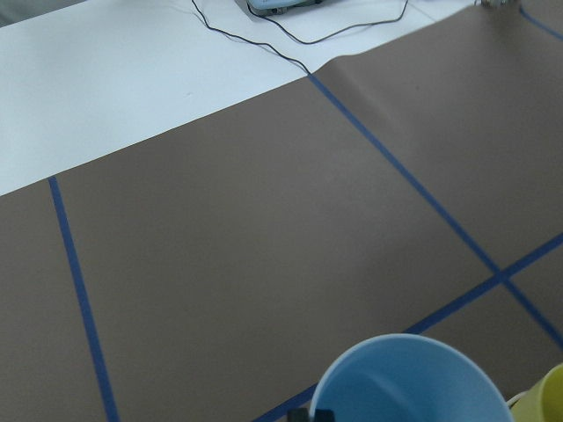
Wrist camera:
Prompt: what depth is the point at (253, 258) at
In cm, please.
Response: 49.2 cm

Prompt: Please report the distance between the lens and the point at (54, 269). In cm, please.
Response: 45.4 cm

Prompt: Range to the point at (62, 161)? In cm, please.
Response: 67.4 cm

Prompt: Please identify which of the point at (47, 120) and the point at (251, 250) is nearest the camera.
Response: The point at (251, 250)

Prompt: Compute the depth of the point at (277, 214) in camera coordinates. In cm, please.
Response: 53.7 cm

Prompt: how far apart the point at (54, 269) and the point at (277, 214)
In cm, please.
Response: 26.7 cm

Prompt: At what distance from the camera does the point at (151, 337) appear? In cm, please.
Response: 42.2 cm

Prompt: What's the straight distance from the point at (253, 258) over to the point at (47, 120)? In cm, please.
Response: 50.4 cm

